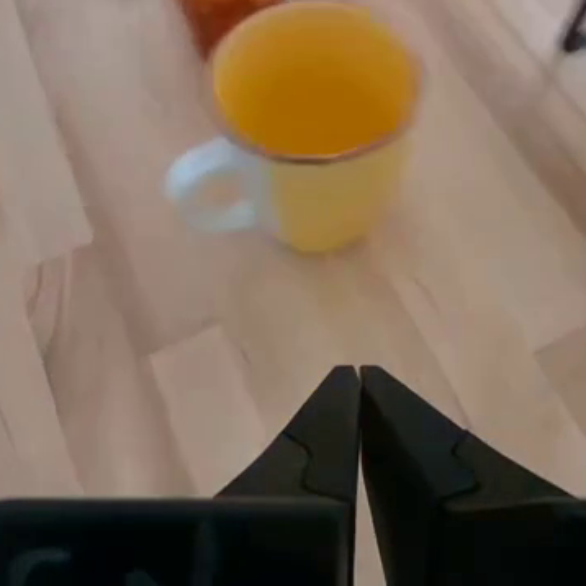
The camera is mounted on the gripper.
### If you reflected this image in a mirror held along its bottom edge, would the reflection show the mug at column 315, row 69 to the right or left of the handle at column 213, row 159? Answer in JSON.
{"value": "right"}

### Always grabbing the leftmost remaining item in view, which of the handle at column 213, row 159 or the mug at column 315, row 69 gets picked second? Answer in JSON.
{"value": "the mug"}

